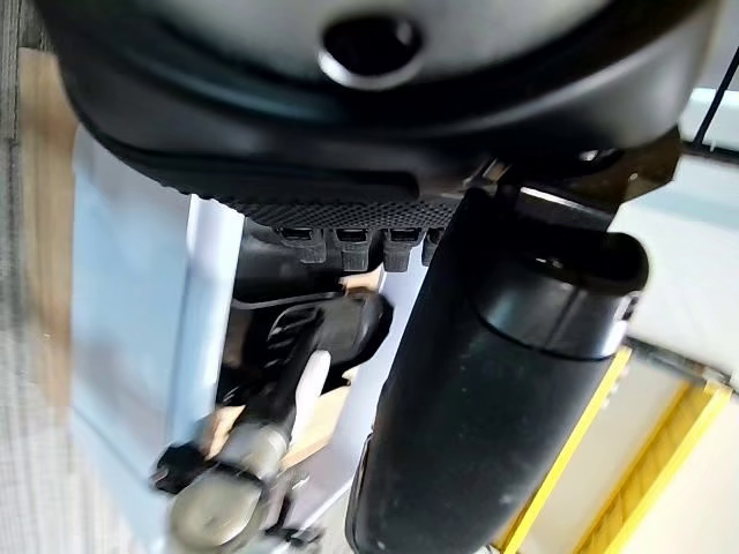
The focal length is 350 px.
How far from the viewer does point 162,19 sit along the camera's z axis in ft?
0.128

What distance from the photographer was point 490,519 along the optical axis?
7.7 cm

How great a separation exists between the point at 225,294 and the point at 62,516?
74.5cm

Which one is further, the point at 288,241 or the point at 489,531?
the point at 288,241

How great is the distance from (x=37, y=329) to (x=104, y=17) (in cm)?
69.7

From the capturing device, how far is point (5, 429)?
0.532 m

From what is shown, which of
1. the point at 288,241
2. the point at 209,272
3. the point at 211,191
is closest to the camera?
the point at 211,191

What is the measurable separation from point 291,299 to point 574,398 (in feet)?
1.145

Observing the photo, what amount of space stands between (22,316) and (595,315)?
2.367ft

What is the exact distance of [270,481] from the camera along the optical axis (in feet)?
0.972

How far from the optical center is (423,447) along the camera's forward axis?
7.4 cm

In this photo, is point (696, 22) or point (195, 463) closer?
point (696, 22)

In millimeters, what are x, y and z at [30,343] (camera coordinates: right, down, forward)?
(-537, 77, 524)

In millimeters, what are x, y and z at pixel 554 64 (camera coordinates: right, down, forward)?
(20, -27, 41)

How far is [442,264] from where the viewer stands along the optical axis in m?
0.064

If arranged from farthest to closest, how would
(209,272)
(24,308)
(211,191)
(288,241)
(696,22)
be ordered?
(24,308), (209,272), (288,241), (211,191), (696,22)

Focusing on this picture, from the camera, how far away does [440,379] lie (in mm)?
67

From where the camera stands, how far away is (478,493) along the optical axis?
7.4cm

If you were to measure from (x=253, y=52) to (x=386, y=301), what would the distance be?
0.533 meters

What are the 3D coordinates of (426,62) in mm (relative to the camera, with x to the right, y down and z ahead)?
(5, -28, 43)

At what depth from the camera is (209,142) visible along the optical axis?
53 mm

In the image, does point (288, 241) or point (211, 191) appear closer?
point (211, 191)
